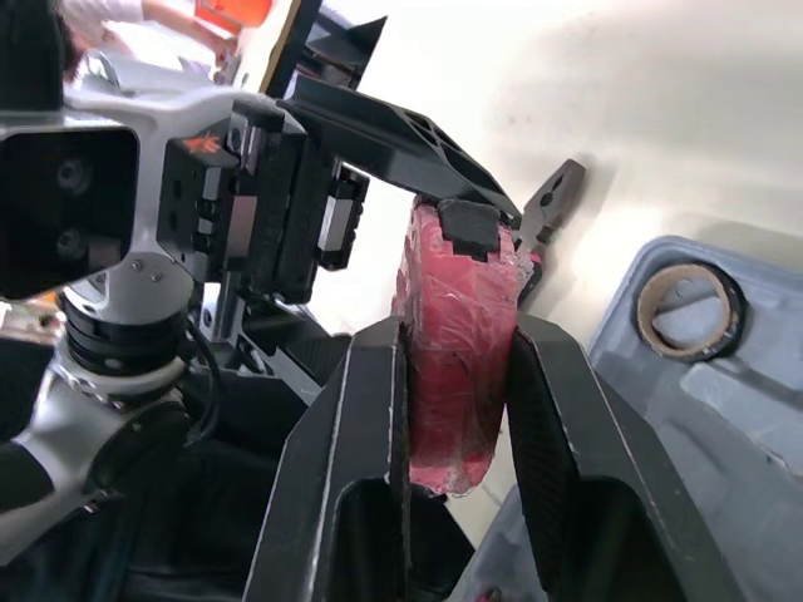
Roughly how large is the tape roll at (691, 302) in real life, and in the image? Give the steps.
Real size ≈ 4.0 cm
Edges: (691, 264), (691, 361)
Size in pixels = 361 - 264 = 97 px
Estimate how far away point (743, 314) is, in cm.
18.1
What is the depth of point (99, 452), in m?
0.263
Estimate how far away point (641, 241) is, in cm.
22.9
